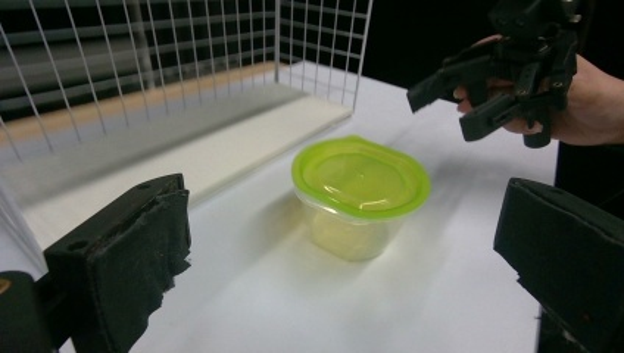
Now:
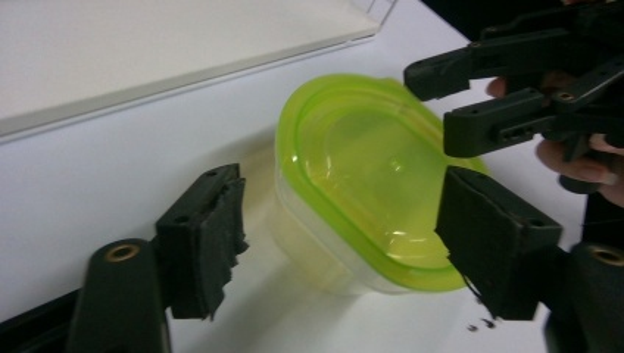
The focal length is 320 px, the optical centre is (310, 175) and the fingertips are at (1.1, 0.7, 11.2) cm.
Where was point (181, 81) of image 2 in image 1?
[236, 175]
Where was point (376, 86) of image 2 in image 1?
[343, 140]
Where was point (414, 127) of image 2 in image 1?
[369, 151]
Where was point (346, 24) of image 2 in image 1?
[330, 114]
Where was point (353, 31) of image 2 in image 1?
[335, 117]
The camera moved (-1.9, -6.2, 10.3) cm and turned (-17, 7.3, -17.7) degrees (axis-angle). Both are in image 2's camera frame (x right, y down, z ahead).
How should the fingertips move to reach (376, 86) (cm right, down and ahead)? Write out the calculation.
Match in image 1: (343, 140)
Lens distortion: small
With the camera's turn undone = (343, 140) rotated by (17, -7.3, 17.7) degrees = (328, 46)
Disparity in x = 328 - 376 = -48 px
Pixels from centre = 328 - 310 = 18 px
Depth = (focal length * move right - pixels from centre * move ahead) / disparity = (320 * (-1.9) - 18 * 10.3) / (-48) = (-608 - 185.4) / (-48) = -793.4 / (-48) = 16.5 cm
Right of the camera = (x - centre x) * depth / focal length = (376 - 310) * 16.5 / 320 = 3.4 cm
Down from the camera = (y - centre y) * depth / focal length = (86 - 175) * 16.5 / 320 = -4.6 cm
Offset = (right, down, depth) - fingertips = (3.4, -4.6, 16.5) - (1.1, 0.7, 11.2) = (2.3, -5.3, 5.3) cm
Would closing now pinch that exact spot? no
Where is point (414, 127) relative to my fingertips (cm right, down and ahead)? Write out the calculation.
Match in image 1: (369, 151)
Lens distortion: small
With the camera's turn undone = (369, 151) rotated by (17, -7.3, 17.7) degrees = (350, 67)
Disparity in x = 350 - 414 = -64 px
Pixels from centre = 350 - 310 = 40 px
Depth = (focal length * move right - pixels from centre * move ahead) / disparity = (320 * (-1.9) - 40 * 10.3) / (-64) = (-608 - 412) / (-64) = -1020 / (-64) = 15.9 cm
Right of the camera = (x - centre x) * depth / focal length = (414 - 310) * 15.9 / 320 = 5.2 cm
Down from the camera = (y - centre y) * depth / focal length = (127 - 175) * 15.9 / 320 = -2.4 cm
Offset = (right, down, depth) - fingertips = (5.2, -2.4, 15.9) - (1.1, 0.7, 11.2) = (4.1, -3.1, 4.7) cm
Would closing now pinch that exact spot? no
